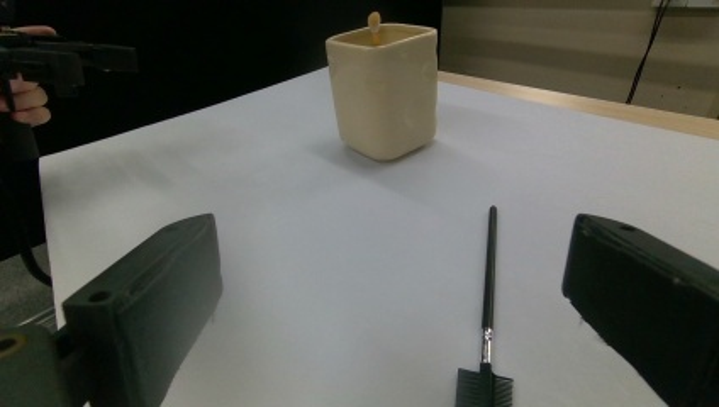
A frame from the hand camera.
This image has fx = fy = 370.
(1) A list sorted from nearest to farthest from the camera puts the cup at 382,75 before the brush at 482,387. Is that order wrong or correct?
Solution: Wrong.
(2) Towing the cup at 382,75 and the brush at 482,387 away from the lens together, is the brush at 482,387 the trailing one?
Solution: Yes.
